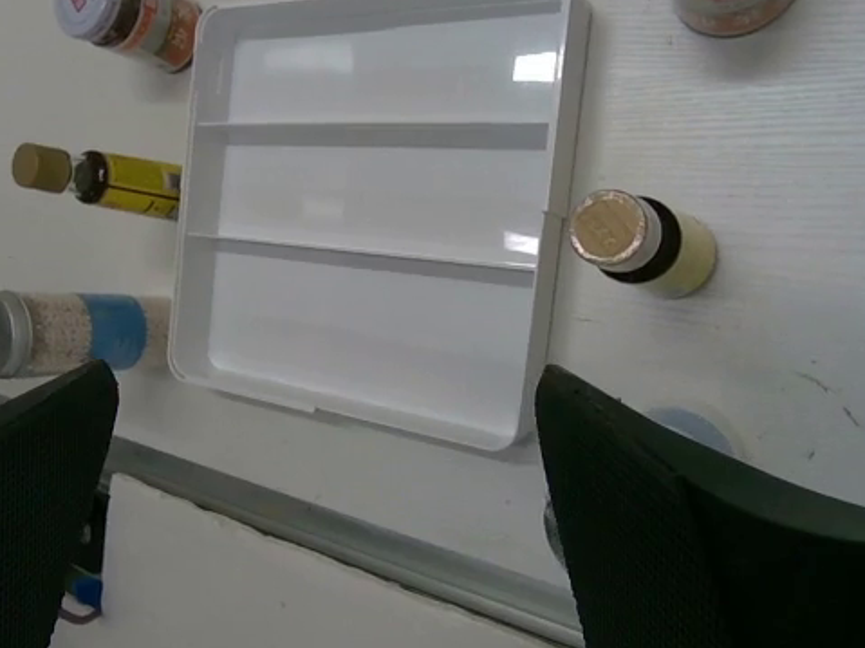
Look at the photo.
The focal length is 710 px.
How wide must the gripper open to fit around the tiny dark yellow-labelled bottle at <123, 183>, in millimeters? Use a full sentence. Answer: A gripper closing on the tiny dark yellow-labelled bottle at <123, 183> needs an opening of about 35 millimeters.
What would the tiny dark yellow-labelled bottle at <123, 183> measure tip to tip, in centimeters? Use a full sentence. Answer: End to end, the tiny dark yellow-labelled bottle at <123, 183> spans about 11.6 centimeters.
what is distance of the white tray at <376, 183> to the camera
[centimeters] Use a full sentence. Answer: The distance from the camera to the white tray at <376, 183> is 47.3 centimeters.
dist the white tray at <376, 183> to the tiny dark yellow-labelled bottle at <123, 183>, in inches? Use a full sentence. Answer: The distance separating the white tray at <376, 183> and the tiny dark yellow-labelled bottle at <123, 183> is roughly 6.9 inches.
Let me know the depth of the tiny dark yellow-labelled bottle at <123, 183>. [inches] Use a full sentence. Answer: From the lens, the tiny dark yellow-labelled bottle at <123, 183> is about 19.2 inches away.
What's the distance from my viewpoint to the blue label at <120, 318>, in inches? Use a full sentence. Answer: From where the picture was taken, the blue label at <120, 318> is about 20.7 inches away.
